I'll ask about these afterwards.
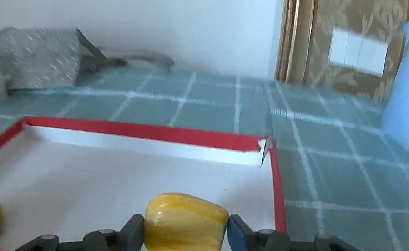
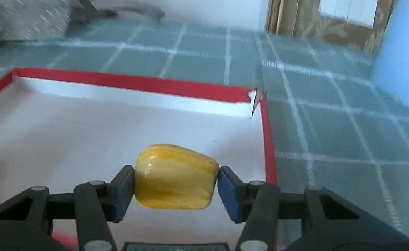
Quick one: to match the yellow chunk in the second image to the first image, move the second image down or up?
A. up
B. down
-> B. down
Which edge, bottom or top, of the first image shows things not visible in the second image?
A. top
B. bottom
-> A. top
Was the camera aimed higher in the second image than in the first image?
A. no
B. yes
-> A. no
